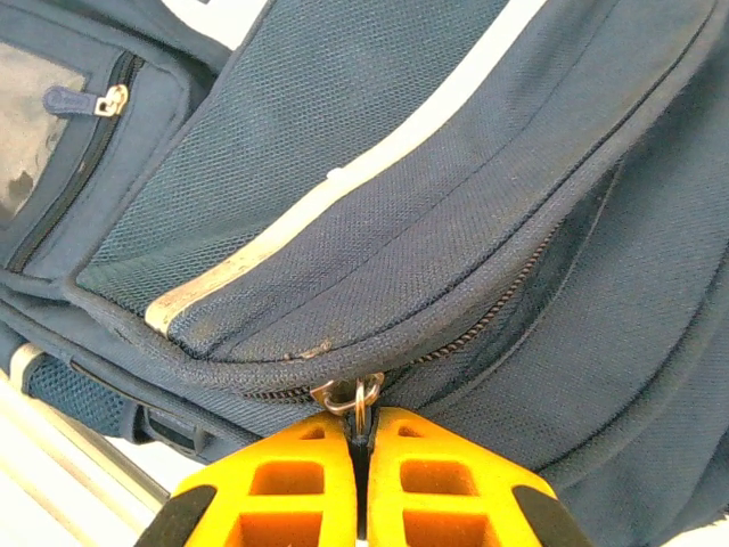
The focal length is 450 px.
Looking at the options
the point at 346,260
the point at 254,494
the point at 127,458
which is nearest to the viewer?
the point at 254,494

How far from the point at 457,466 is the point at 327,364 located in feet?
0.138

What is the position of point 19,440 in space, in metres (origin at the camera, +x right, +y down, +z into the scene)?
(-0.229, 0.114, 0.298)

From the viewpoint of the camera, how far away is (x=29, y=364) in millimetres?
222

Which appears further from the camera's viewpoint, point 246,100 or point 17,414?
point 17,414

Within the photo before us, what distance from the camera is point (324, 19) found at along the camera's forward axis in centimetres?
16.5

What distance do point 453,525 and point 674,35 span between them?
157 mm

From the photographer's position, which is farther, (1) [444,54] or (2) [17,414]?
(2) [17,414]

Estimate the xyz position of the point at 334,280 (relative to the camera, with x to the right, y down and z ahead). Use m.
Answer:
(-0.008, 0.003, 0.128)

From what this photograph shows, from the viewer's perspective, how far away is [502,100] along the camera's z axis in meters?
0.150

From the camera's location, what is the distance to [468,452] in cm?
7.2

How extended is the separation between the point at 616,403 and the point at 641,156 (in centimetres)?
8.6

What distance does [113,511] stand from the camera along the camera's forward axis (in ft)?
0.910

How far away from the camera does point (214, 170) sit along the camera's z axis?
16.1 centimetres

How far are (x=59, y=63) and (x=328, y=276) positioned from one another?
7.39 inches

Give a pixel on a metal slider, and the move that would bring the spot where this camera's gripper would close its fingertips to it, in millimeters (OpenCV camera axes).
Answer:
(345,394), offset (-5, -5, 12)

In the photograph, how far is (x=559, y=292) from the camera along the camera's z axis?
5.97 inches

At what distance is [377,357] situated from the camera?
10.6 cm
